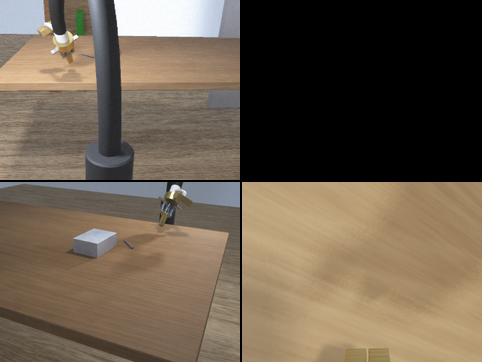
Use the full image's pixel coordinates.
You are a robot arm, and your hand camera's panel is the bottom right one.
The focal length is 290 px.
Query: Which is farther out, the spot at pixel (461,328) or the spot at pixel (256,266)?
Result: the spot at pixel (461,328)
Query: Report the depth value at the spot at pixel (384,249).
Result: 15.7 centimetres
Query: How far from the camera would you say the spot at pixel (337,312) is?
Result: 14.7 centimetres
